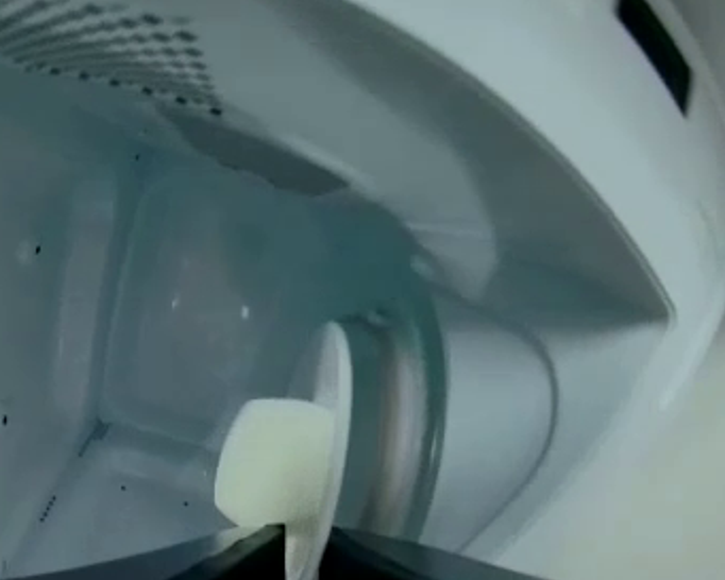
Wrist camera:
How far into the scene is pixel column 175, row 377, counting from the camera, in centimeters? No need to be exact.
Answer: 26 centimeters
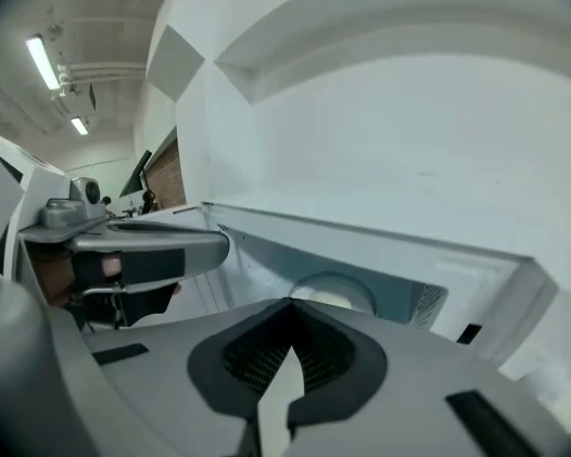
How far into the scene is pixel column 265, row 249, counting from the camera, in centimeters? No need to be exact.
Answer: 36 centimeters
